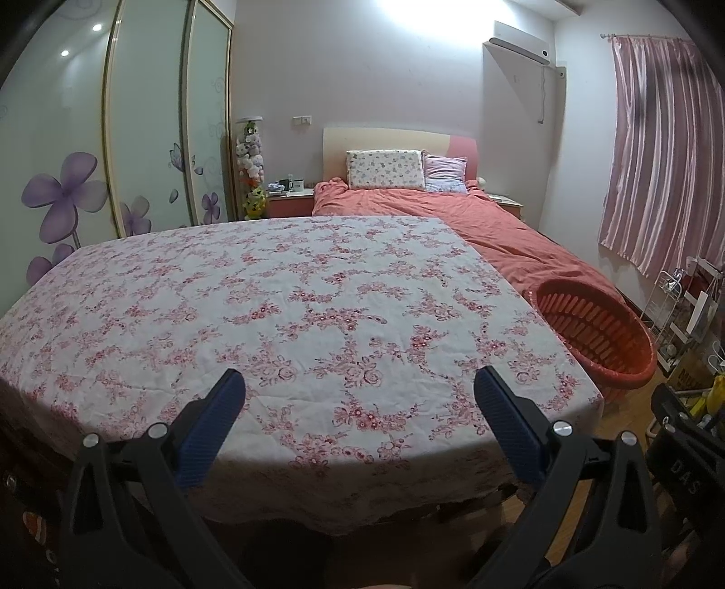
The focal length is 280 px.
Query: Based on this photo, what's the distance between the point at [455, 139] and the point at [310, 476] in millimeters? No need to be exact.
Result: 2772 mm
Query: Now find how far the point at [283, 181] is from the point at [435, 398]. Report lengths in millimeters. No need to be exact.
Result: 2460 mm
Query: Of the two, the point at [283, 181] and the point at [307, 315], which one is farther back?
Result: the point at [283, 181]
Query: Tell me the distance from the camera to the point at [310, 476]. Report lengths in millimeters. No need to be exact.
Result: 164 mm
